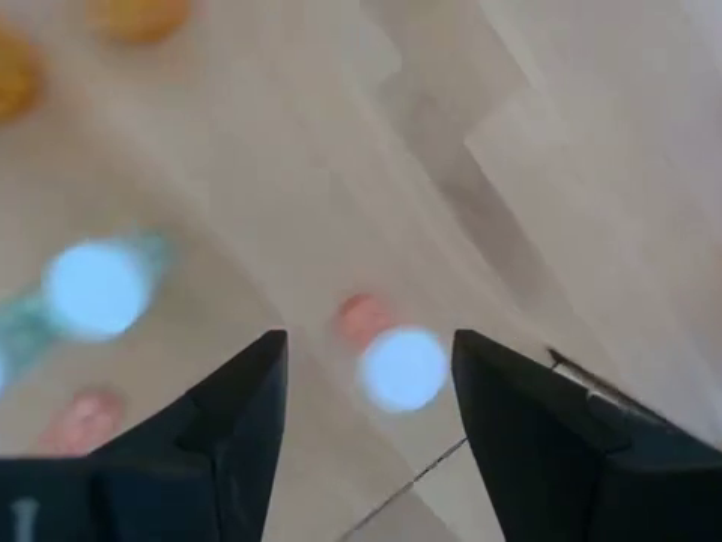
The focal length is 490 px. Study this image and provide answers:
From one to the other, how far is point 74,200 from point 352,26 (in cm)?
15.0

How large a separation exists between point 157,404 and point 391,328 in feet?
0.347

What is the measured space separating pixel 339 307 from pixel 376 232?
36 mm

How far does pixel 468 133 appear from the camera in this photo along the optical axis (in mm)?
258

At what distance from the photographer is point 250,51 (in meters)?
0.184

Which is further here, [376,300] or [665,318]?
[665,318]

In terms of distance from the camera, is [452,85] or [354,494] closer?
[354,494]

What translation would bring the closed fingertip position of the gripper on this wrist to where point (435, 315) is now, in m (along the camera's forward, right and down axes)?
(0.112, 0.030, 0.001)

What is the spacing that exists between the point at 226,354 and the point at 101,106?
0.109m

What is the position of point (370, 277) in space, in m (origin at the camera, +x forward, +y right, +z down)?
(0.212, 0.004, 0.003)

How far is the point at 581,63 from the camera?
0.264m

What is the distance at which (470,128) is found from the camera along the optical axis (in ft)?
0.844

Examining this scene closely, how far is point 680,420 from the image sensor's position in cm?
32.4

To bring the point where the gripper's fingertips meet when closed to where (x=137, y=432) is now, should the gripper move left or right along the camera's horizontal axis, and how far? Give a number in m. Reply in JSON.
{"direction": "left", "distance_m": 0.031}

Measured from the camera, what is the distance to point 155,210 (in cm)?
18.6

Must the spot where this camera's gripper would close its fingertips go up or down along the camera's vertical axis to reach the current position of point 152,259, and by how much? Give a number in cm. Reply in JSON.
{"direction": "up", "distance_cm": 2.3}

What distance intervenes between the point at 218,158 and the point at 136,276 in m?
0.073

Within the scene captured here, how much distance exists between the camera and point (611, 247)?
289 millimetres

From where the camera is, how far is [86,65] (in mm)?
171

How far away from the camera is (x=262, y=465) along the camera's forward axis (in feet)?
0.248

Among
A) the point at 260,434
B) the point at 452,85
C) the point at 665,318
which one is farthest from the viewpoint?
the point at 665,318

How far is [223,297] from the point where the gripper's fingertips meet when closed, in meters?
0.107

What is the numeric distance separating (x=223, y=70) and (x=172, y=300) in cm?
9.3

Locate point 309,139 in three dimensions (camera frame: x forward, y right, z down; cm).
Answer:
(19.5, -2.1, -5.3)

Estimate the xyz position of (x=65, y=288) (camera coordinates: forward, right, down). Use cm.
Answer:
(12.8, -8.1, 0.5)

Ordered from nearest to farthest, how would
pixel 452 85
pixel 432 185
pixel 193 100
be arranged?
pixel 193 100 < pixel 432 185 < pixel 452 85
